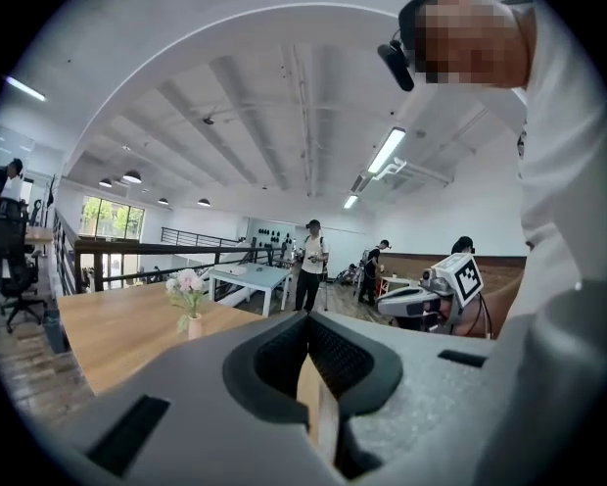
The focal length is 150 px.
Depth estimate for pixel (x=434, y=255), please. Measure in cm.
246.4cm.

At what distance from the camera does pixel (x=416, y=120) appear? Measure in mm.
1448mm.

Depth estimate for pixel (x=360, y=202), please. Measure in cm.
579.7cm.

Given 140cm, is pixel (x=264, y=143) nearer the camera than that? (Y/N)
N.

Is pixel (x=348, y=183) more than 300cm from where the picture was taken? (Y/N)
Y.

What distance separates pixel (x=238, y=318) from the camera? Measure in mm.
718mm.

